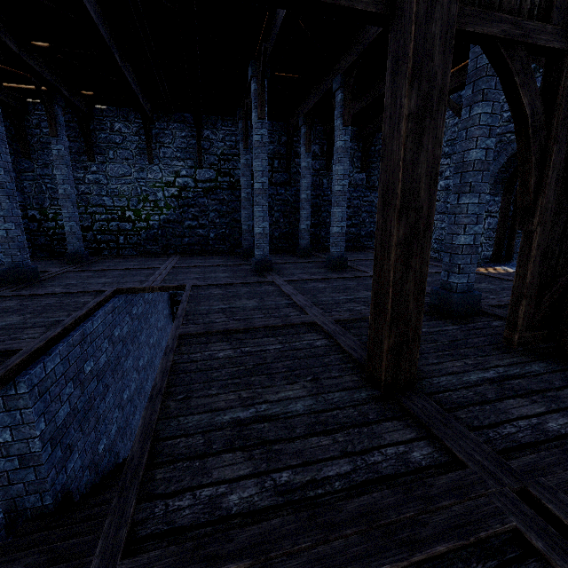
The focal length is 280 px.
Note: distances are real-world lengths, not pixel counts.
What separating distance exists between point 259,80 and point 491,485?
8.62 m

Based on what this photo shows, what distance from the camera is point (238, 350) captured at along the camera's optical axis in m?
3.43

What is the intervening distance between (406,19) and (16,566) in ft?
17.2

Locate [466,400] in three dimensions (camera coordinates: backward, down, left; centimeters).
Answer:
(-247, 102, -159)

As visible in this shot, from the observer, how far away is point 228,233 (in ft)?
43.3

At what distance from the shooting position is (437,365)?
307cm

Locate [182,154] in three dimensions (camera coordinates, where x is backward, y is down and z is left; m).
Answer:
(-12.48, -5.67, 4.46)

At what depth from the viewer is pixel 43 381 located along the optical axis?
11.1ft

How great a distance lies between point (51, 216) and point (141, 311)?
749cm

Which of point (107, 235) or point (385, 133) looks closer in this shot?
point (385, 133)

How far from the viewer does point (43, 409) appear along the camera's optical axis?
3.35 meters

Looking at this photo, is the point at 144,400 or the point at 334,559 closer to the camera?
the point at 334,559

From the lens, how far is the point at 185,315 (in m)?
4.69

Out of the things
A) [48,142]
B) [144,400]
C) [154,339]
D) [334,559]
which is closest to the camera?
[334,559]

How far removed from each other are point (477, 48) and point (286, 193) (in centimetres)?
1007

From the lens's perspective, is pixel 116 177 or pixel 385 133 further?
pixel 116 177

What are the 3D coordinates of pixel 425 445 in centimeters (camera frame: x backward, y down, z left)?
(-198, 113, -99)

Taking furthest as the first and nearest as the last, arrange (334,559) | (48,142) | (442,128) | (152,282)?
(48,142), (152,282), (442,128), (334,559)

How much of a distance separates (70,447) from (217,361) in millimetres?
2717

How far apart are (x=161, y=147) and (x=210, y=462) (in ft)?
44.0

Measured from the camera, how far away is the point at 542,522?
1.45 meters

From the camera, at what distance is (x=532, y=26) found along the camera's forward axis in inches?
94.8

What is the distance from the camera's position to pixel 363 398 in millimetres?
2508
